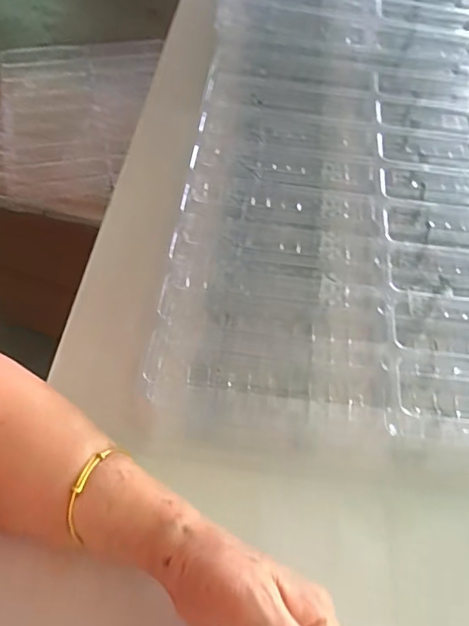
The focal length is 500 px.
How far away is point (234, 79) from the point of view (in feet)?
1.833

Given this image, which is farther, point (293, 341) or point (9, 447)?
point (293, 341)

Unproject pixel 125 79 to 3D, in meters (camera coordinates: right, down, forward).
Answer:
(-0.218, -0.461, 1.094)

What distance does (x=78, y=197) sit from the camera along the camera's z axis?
0.908 meters

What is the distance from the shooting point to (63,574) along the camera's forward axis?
0.317 meters

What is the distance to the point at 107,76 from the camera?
1116mm

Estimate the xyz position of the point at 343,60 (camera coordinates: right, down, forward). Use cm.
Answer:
(11.7, -26.4, 57.7)

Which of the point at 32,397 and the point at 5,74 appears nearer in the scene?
the point at 32,397

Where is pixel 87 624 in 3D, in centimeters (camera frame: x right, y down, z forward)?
(-9.5, 20.1, 30.2)

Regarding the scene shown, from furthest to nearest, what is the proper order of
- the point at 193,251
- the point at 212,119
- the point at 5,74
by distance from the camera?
the point at 5,74, the point at 212,119, the point at 193,251

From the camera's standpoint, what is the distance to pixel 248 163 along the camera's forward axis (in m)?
0.497

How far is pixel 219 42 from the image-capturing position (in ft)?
1.945

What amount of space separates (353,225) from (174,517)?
0.967ft

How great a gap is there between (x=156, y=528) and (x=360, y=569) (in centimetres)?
16.4

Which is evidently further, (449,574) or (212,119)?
(212,119)

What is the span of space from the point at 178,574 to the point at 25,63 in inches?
43.08

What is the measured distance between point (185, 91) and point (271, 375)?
1.367ft

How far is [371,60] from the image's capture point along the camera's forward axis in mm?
575

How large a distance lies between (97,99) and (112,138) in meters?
0.129

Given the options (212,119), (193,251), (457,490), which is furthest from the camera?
(212,119)

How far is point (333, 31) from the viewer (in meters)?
0.590

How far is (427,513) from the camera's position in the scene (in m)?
0.357

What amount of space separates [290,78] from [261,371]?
0.353 m
